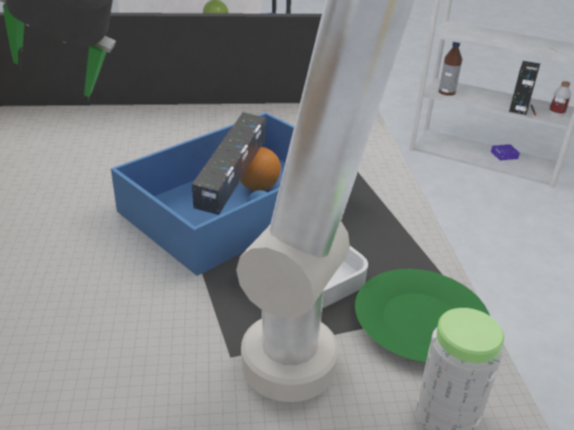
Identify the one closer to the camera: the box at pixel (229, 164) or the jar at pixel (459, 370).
The jar is nearer.
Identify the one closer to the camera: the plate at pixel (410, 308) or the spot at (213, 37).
The plate at pixel (410, 308) is nearer.
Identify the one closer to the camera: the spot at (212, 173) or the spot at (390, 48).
The spot at (390, 48) is nearer.
